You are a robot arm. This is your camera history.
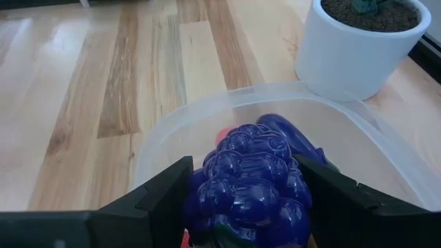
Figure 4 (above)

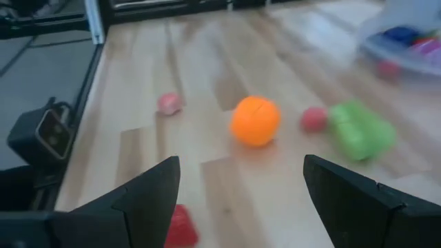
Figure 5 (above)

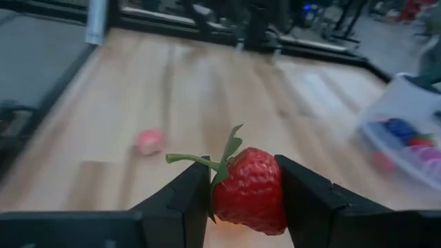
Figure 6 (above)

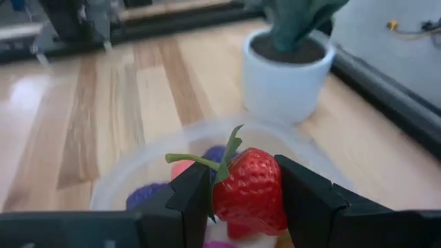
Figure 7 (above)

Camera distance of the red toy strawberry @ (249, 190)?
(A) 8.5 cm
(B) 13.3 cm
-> (A)
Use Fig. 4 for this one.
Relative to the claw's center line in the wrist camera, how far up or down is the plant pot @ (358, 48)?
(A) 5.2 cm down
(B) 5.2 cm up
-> (B)
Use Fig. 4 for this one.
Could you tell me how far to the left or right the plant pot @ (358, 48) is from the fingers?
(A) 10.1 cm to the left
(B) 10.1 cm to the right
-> (B)
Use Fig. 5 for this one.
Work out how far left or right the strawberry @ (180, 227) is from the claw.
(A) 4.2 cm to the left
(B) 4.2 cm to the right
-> (A)
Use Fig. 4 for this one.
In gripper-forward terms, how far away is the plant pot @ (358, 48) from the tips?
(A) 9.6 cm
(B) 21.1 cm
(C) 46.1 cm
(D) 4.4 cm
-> (A)
